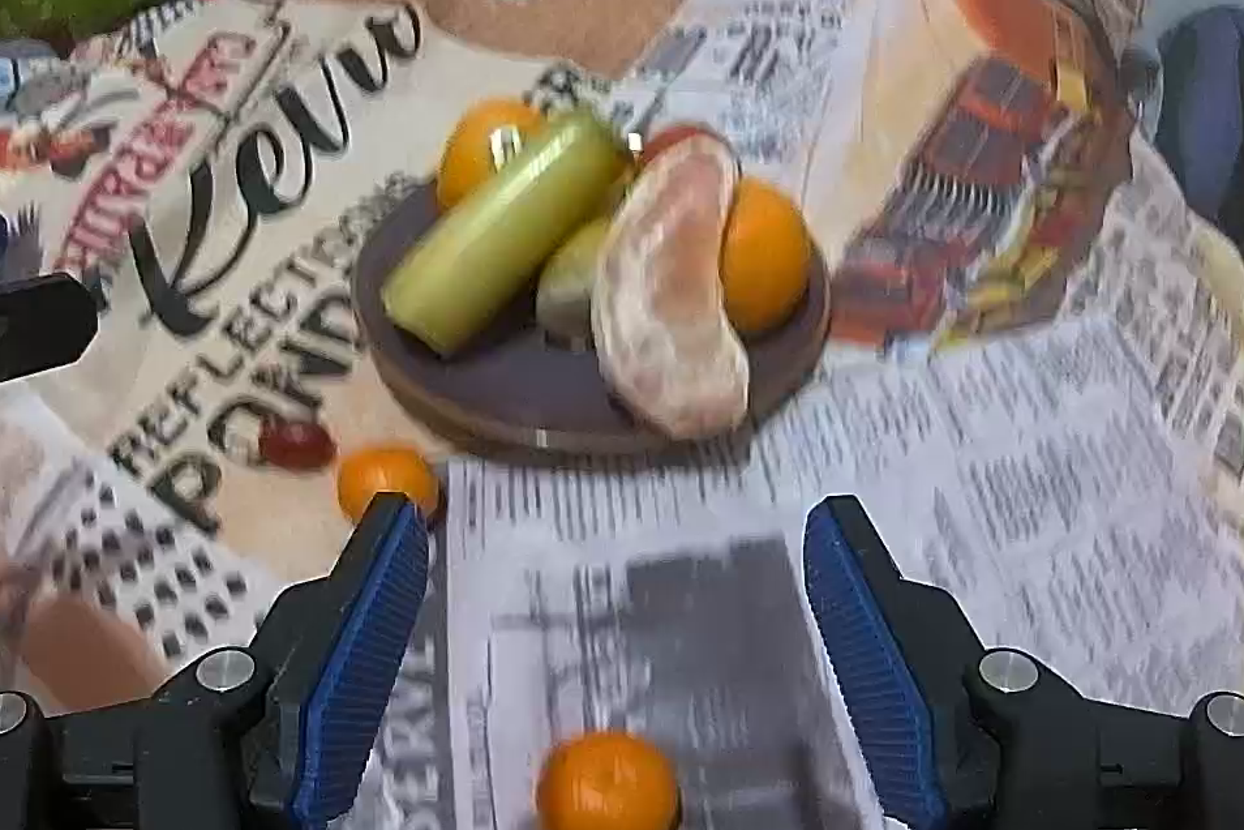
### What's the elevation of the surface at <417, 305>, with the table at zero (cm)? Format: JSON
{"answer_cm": 3.5}

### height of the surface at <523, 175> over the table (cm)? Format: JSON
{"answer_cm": 5.6}

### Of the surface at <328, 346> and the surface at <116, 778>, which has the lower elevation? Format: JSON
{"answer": "surface at <328, 346>"}

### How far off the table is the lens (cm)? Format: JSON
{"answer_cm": 23.3}

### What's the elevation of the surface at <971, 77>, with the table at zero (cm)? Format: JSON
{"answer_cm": 1.5}

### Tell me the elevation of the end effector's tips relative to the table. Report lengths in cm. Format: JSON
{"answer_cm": 11.3}

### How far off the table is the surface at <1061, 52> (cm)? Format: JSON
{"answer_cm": 1.6}

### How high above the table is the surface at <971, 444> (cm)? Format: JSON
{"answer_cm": 0.0}

